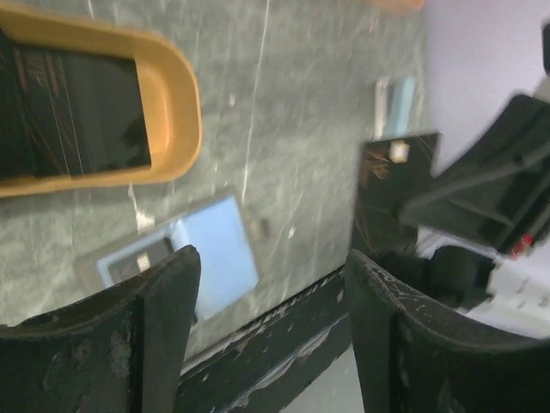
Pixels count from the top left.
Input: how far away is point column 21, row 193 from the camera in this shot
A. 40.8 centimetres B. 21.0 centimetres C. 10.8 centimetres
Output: B
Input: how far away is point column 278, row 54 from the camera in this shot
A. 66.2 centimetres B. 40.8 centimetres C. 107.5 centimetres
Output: B
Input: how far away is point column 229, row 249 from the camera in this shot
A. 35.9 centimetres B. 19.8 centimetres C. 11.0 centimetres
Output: A
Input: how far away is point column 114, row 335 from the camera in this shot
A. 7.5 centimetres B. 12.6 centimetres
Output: A
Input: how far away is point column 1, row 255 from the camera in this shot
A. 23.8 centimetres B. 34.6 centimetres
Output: A
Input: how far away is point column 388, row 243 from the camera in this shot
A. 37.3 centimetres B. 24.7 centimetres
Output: B
